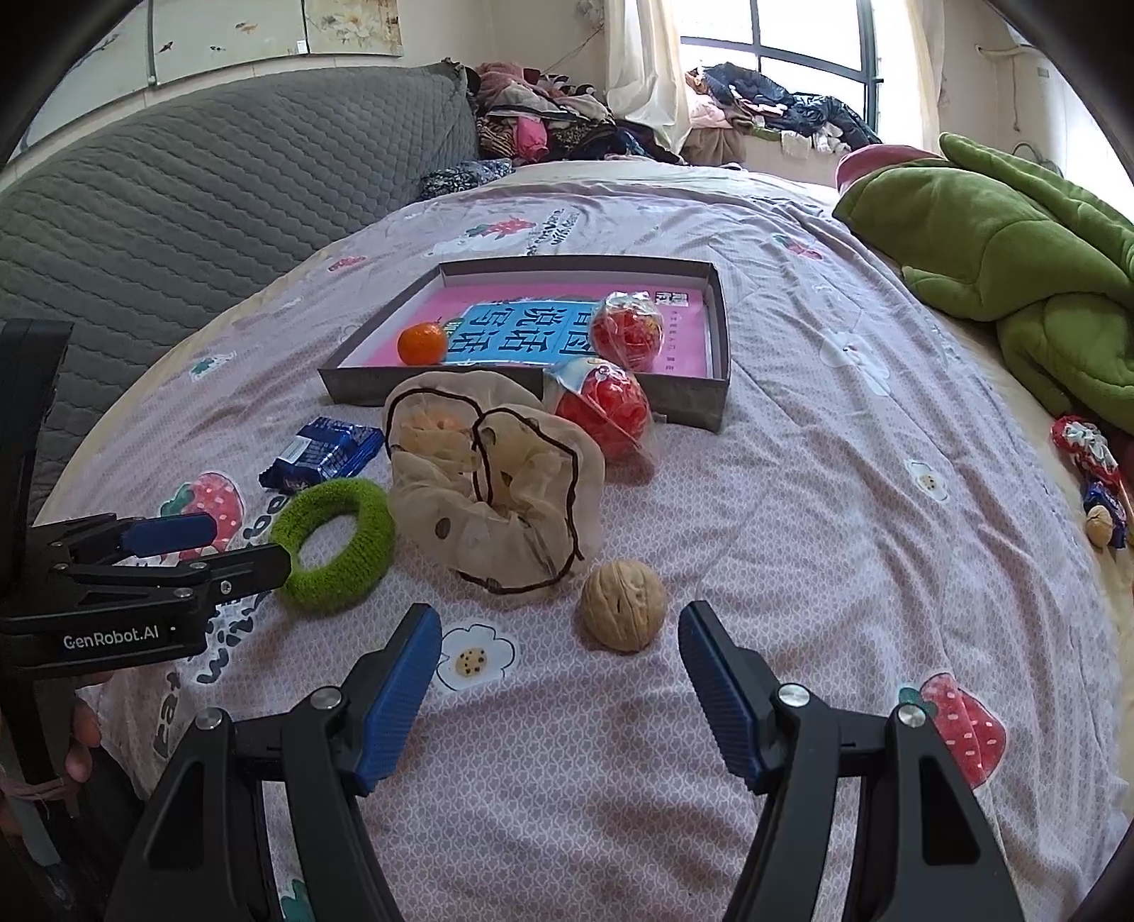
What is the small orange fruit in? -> The small orange fruit is in the shallow grey box with the pink bottom.
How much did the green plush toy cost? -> Can't tell from the photo.
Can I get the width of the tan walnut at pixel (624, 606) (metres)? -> 0.033 meters.
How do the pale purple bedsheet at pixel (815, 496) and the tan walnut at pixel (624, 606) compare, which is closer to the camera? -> The tan walnut.
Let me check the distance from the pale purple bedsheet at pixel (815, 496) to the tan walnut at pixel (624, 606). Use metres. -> 0.129 meters.
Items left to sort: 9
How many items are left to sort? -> There are 9 items left to sort.
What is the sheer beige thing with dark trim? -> A fabric scrunchie.
